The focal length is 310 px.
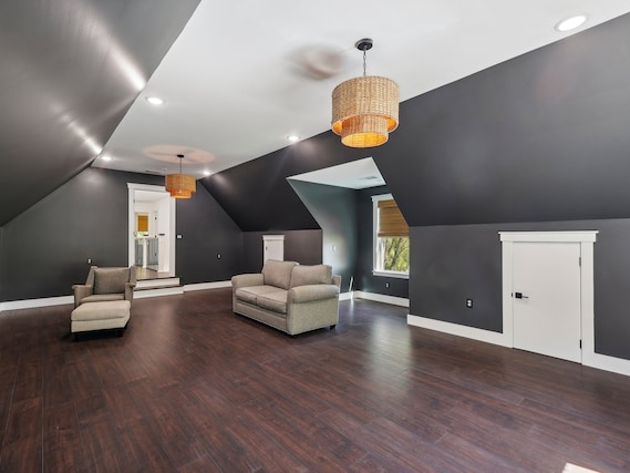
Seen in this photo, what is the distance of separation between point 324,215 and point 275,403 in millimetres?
4506

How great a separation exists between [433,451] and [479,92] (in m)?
3.04

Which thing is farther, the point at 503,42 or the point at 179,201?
the point at 179,201

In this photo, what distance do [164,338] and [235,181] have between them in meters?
3.94

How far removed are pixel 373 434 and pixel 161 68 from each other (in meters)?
3.44

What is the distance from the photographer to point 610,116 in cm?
266

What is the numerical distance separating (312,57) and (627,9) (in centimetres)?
215

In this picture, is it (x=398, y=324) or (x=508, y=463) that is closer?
(x=508, y=463)

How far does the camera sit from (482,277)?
4327mm

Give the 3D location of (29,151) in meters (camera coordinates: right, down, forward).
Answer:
(-2.41, -0.72, 2.54)

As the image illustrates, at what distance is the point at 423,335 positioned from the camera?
4.49 meters

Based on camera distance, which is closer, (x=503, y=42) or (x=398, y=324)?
(x=503, y=42)

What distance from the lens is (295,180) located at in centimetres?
607

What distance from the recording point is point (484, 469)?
186 centimetres

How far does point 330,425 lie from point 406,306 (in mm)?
4325

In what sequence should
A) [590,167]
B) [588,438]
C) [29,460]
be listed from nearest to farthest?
[29,460] < [588,438] < [590,167]

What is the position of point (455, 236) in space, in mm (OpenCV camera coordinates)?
(1998, -2, 4594)

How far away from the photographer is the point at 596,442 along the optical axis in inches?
84.7

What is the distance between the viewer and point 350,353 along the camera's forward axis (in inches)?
145

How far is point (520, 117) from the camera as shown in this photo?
3.03 metres

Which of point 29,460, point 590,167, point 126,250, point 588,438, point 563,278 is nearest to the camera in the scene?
point 29,460

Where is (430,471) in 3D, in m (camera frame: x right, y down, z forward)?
(0.65, 1.34, 1.83)

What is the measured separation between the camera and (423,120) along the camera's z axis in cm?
360
